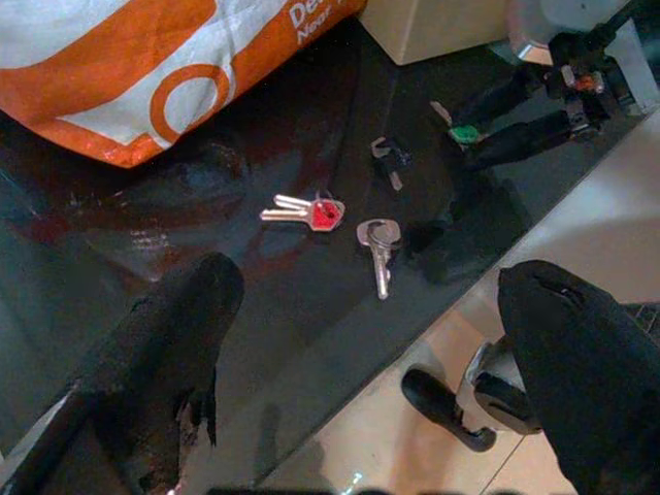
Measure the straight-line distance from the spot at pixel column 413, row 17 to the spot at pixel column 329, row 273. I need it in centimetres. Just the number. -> 20.8
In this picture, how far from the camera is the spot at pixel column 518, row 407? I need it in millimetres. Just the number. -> 435
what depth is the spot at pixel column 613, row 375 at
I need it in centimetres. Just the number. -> 6.5
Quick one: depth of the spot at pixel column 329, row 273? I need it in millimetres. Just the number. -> 256
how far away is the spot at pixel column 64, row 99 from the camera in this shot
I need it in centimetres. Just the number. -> 22.5
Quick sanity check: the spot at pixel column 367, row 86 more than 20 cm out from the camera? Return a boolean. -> True
